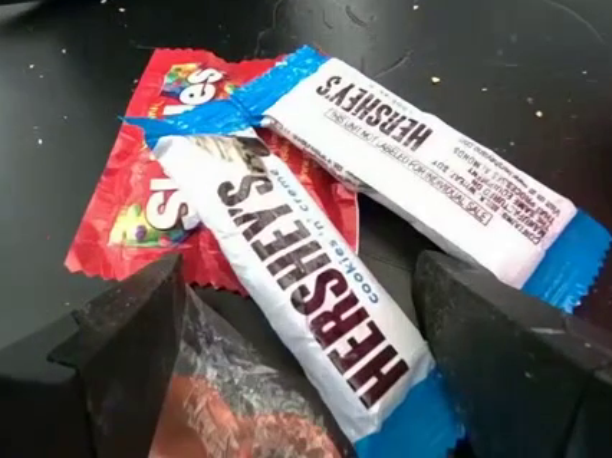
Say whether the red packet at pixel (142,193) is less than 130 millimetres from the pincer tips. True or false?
true
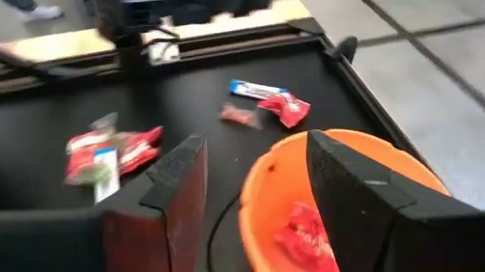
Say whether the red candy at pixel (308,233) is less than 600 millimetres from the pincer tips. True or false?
true
